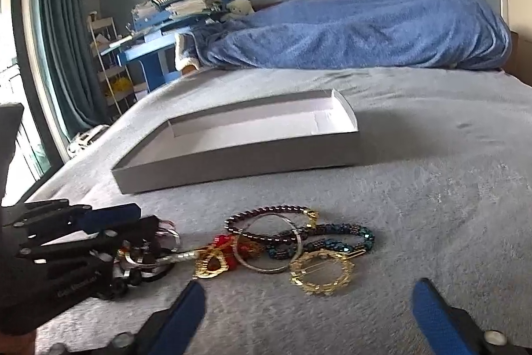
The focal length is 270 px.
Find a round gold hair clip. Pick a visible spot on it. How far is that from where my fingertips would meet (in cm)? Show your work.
Where the fingertips would meet: at (308, 285), depth ≈ 12.9 cm
Round gold hair clip: at (301, 266), depth ≈ 17.4 cm
Ahead = object depth − fingertip depth = 17.4 − 12.9 = 4.5 cm
Right of the fingertips ≈ -0.4 cm
Down from the fingertips ≈ 0.0 cm
Total distance = √(ahead² + right² + down²) = √(4.5² + (-0.4)² + 0.0²) = 4.5 cm
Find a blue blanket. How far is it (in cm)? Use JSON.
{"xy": [420, 24], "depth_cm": 76.8}
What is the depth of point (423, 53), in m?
0.78
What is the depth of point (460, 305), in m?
0.13
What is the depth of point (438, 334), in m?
0.09
